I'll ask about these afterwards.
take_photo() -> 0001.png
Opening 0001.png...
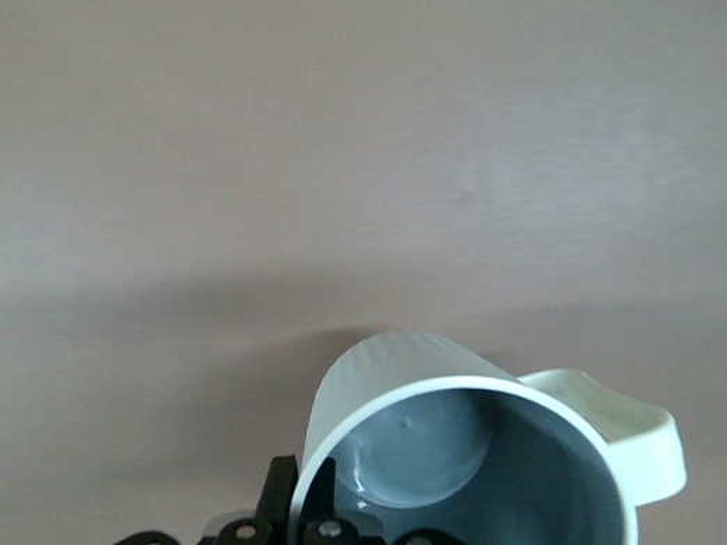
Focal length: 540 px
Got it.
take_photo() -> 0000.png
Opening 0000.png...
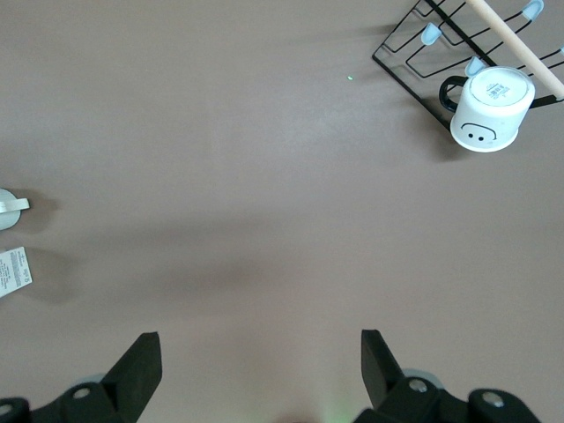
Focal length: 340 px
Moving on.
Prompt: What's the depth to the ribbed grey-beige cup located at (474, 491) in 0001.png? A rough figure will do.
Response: That's 208 millimetres.

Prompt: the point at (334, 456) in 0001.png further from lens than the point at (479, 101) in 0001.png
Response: No.

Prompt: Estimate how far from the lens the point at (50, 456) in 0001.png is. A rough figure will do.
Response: About 298 millimetres from the camera.

